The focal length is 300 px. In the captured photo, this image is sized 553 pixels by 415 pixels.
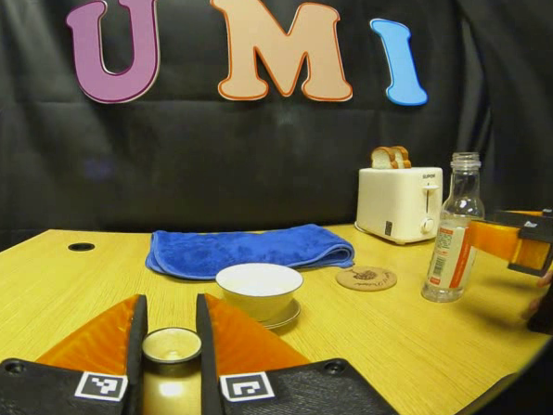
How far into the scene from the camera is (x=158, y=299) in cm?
31.7

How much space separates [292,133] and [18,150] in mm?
648

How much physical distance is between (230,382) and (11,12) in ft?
3.016

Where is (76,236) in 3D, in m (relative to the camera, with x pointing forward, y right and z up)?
(0.534, -0.422, -0.086)

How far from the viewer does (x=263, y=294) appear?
261 millimetres

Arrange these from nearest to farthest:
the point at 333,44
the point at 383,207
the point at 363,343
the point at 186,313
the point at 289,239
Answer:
the point at 363,343, the point at 186,313, the point at 289,239, the point at 383,207, the point at 333,44

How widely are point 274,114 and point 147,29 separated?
0.345 m

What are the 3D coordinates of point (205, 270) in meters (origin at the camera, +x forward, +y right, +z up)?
(0.399, -0.094, -0.101)

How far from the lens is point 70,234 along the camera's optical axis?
21.39 inches

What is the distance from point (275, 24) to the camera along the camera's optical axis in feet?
1.938

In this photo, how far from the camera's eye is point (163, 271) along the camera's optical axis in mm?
393

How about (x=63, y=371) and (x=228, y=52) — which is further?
(x=228, y=52)

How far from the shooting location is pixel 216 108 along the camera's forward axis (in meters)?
0.602

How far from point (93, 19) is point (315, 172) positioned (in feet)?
2.212

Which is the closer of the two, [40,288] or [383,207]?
[40,288]

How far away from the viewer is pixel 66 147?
0.522 metres

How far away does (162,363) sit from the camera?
97 millimetres

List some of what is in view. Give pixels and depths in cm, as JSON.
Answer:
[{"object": "folded blue towel", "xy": [249, 249], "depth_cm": 46.2}, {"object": "teacup", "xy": [260, 289], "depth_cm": 27.5}, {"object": "coaster", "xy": [366, 278], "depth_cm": 40.1}]
